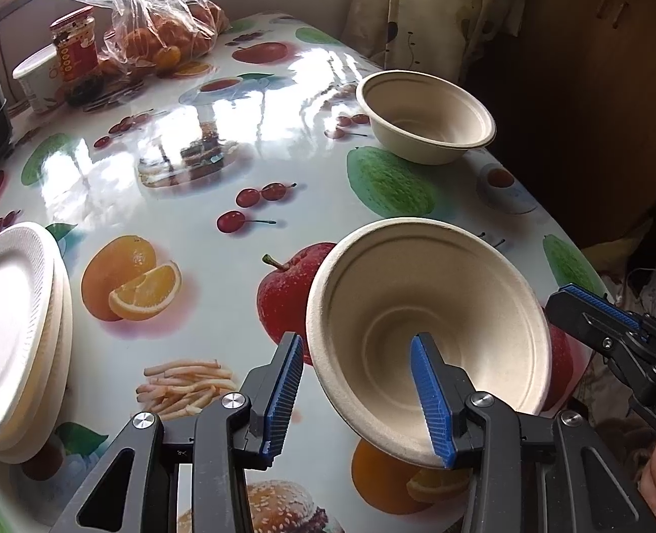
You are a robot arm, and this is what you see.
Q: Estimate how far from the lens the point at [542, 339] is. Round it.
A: about 13 centimetres
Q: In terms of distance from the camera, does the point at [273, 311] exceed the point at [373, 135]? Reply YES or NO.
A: NO
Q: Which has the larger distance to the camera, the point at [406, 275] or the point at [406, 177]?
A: the point at [406, 177]
